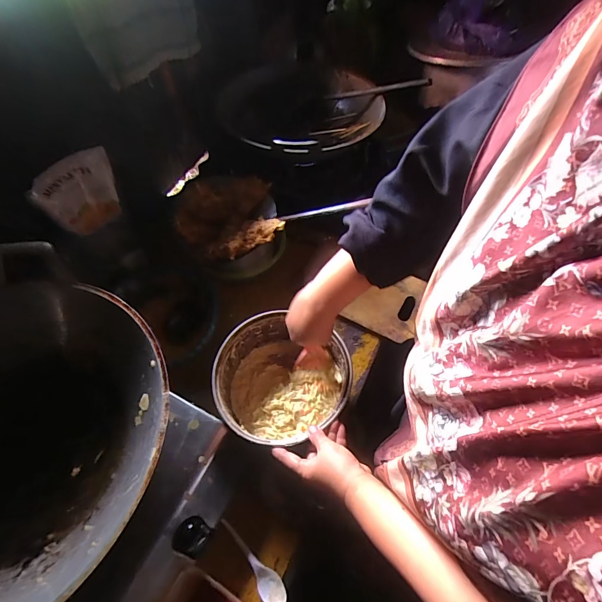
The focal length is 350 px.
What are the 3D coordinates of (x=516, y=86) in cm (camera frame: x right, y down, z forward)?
(16.4, -16.4, 26.9)

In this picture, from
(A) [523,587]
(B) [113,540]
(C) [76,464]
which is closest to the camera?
(A) [523,587]

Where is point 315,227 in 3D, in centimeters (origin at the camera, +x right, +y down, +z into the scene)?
(3.3, -17.1, 82.1)

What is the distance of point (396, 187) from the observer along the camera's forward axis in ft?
1.247

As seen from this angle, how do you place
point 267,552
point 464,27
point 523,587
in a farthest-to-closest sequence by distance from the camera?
point 464,27 > point 267,552 > point 523,587

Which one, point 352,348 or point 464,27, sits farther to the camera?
point 464,27

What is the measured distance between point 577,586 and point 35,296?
0.600 metres

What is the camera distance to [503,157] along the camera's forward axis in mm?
257

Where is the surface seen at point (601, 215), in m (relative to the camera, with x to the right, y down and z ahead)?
(0.145, -0.041, 0.171)

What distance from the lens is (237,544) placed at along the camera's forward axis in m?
0.515

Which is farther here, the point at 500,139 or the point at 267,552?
the point at 267,552

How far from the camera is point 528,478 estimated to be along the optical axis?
201 mm

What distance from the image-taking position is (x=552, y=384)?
7.50 inches

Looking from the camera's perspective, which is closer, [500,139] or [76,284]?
[500,139]

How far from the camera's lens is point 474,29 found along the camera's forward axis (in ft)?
2.764

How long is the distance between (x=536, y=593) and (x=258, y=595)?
1.438 ft

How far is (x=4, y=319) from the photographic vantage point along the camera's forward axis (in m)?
0.475

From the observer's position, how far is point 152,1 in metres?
0.644

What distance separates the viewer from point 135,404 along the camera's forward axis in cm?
45.9

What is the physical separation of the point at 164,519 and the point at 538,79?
1.943ft

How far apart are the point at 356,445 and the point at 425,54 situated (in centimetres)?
100.1

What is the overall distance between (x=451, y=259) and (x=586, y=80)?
0.157 metres

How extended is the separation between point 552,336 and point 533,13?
1007mm
